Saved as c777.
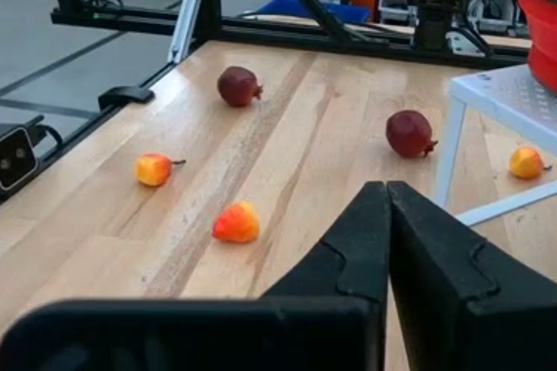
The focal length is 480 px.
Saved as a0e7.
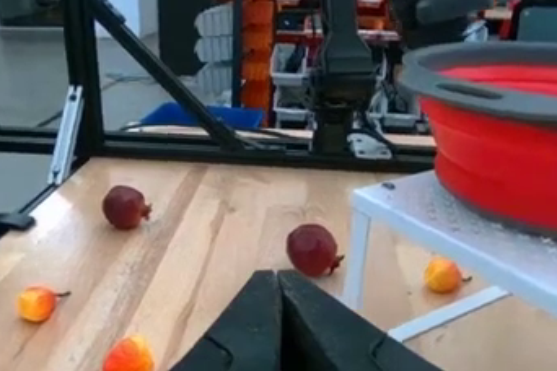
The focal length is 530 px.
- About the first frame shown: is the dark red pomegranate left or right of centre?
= right
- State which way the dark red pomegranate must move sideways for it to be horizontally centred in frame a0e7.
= right
